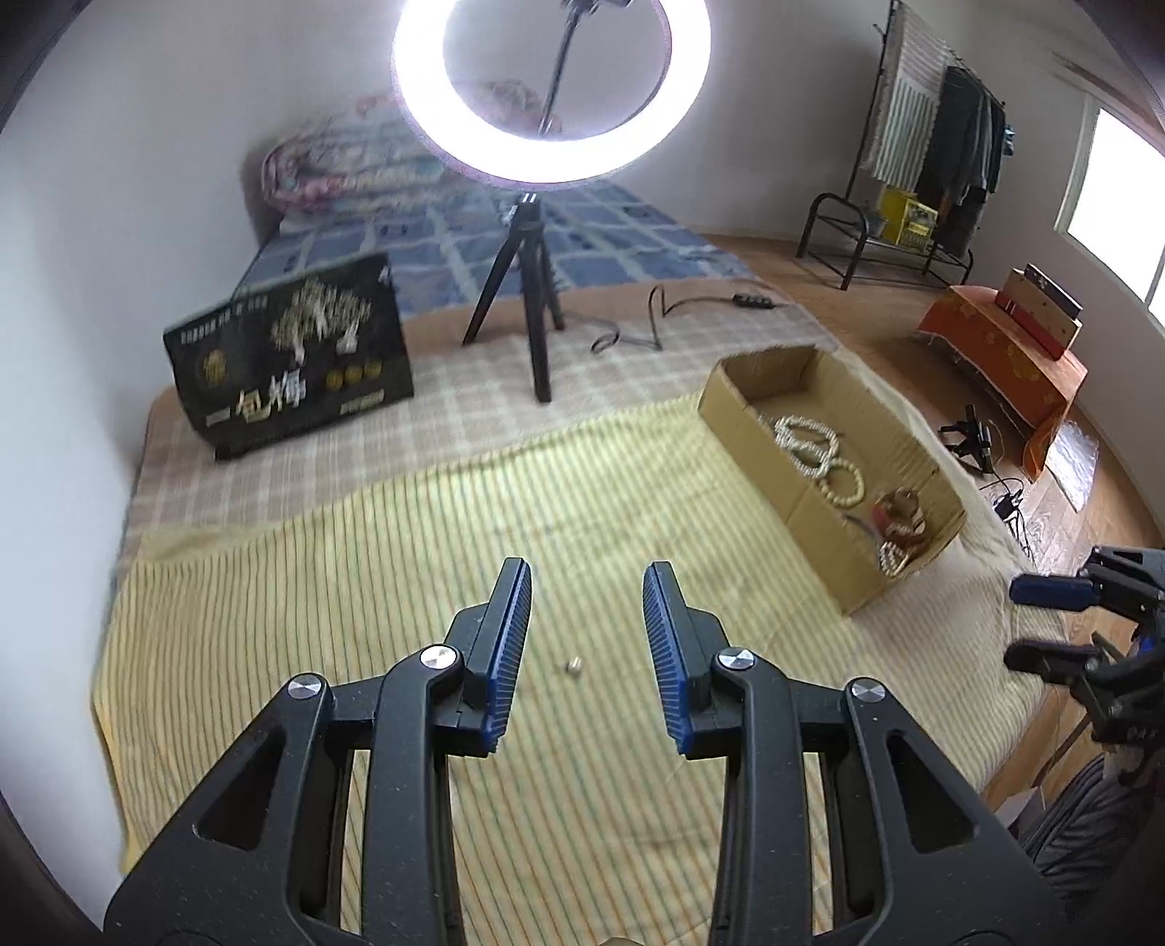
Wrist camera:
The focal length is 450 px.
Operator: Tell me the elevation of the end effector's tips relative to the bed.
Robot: ~169 mm.
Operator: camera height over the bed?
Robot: ~289 mm.
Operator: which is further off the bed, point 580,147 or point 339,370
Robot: Point 580,147.
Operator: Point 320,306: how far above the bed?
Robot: ~112 mm.
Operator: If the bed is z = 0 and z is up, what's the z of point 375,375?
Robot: ~37 mm.
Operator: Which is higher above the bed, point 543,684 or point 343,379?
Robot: Point 343,379.
